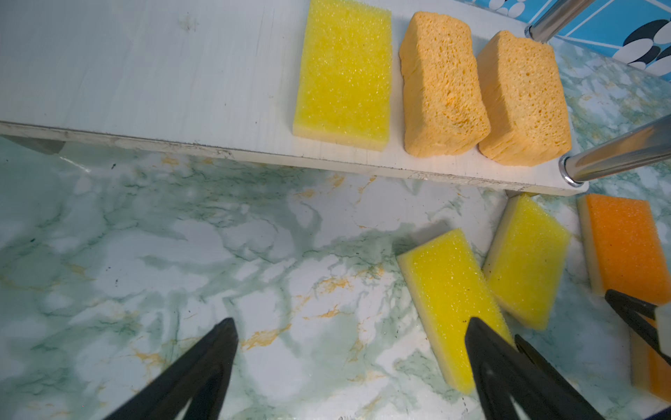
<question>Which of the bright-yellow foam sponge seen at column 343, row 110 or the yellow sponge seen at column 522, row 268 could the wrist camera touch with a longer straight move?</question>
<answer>The yellow sponge</answer>
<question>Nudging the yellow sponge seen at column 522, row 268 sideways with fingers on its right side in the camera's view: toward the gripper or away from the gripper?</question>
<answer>Toward the gripper</answer>
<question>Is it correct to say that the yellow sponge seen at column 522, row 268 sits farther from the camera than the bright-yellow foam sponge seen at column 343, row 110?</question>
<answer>Yes</answer>
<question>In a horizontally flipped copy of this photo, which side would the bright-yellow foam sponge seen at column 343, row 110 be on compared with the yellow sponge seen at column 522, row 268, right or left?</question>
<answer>Right</answer>
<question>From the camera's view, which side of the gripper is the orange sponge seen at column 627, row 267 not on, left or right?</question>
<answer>Left</answer>
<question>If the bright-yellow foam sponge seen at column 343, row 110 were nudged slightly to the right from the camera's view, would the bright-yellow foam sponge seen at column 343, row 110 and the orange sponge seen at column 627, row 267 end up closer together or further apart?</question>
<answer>Closer together</answer>
